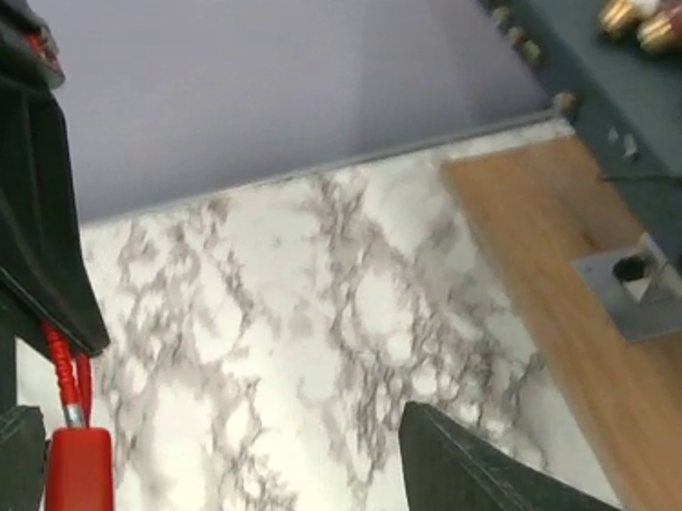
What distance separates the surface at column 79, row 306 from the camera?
0.209 m

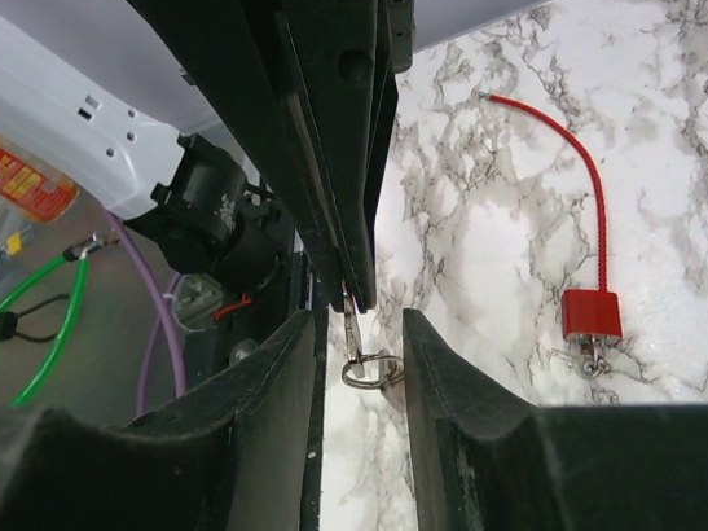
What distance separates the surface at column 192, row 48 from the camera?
0.107 m

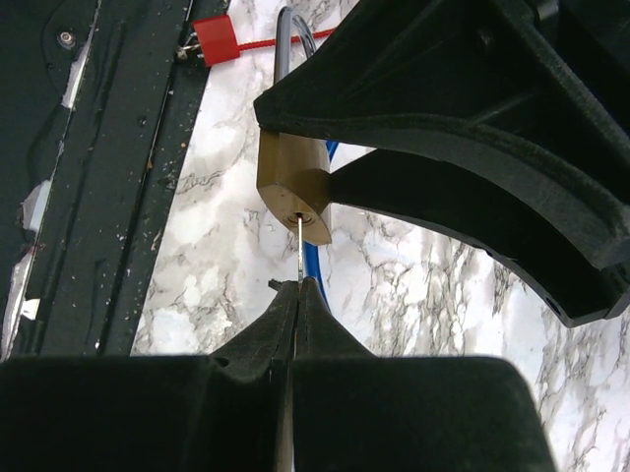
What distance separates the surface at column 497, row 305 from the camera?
0.459 m

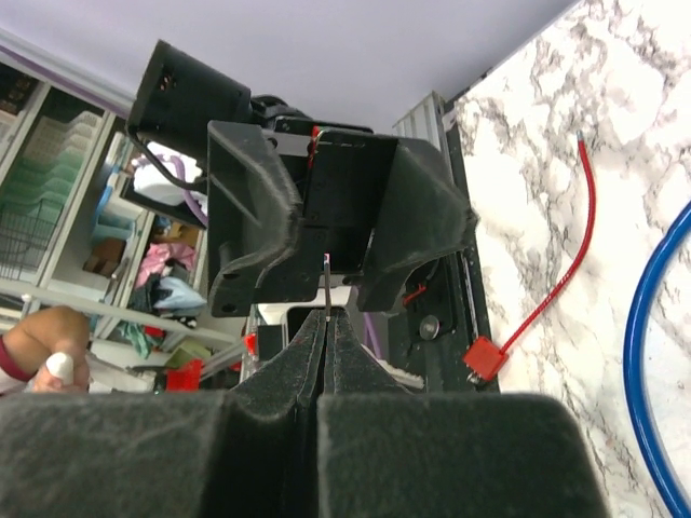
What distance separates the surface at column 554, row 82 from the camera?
0.486 m

